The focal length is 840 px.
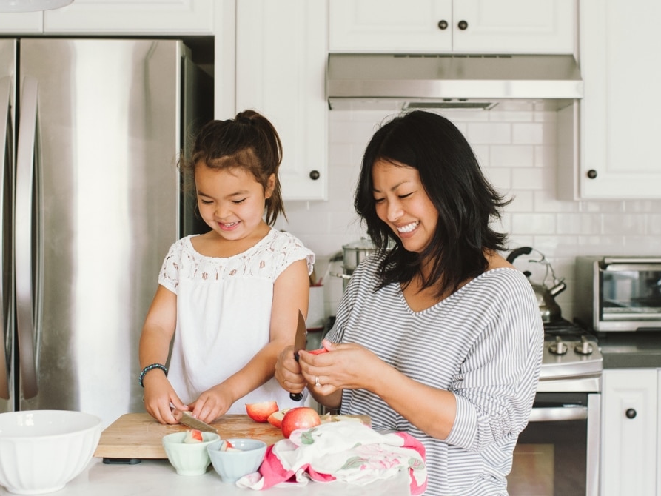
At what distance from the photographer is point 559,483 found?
8.45 feet

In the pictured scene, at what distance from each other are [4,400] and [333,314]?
1195 millimetres

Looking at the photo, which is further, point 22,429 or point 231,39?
point 231,39

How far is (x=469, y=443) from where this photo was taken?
139 cm

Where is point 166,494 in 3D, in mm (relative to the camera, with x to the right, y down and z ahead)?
(-219, 329, 1145)

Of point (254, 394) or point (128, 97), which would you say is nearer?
point (254, 394)

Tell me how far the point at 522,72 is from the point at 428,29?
1.15ft

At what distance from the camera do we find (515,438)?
59.6 inches

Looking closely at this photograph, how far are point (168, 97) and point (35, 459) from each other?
165 centimetres

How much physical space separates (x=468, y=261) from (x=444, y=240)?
2.2 inches

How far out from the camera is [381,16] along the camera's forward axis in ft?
9.35

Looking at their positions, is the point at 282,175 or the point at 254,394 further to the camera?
the point at 282,175

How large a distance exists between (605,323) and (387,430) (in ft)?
5.36

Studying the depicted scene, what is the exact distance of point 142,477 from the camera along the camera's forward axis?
123 cm

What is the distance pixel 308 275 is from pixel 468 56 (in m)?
1.32

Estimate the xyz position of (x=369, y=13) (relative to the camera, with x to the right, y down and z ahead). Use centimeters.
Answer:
(13, -79, 285)

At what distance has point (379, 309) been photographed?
1607 millimetres

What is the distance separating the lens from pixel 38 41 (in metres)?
2.61

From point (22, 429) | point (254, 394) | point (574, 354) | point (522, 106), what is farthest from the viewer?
point (522, 106)

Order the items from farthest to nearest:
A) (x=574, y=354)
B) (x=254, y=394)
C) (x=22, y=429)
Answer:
(x=574, y=354) → (x=254, y=394) → (x=22, y=429)

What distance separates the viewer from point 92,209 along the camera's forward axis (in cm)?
259

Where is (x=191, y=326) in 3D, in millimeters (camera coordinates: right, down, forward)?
(-305, 174, 1885)

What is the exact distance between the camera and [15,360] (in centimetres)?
262
